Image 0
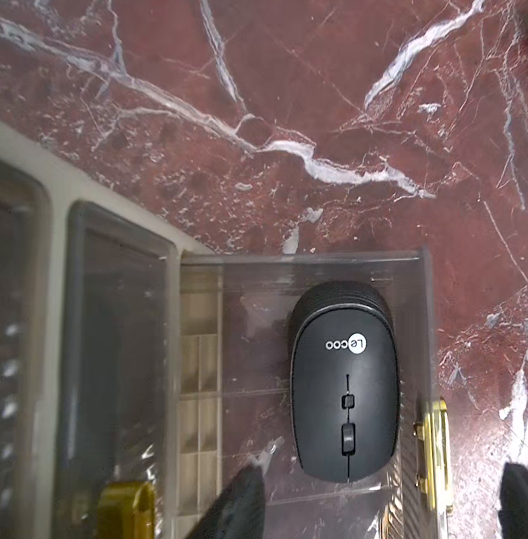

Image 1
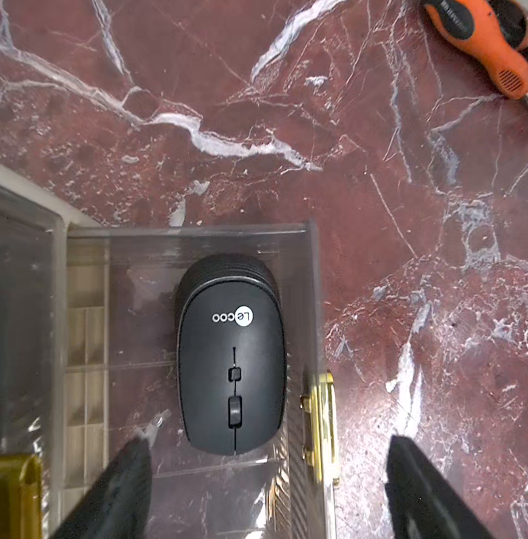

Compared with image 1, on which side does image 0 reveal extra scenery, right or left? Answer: left
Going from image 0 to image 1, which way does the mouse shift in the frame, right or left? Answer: left
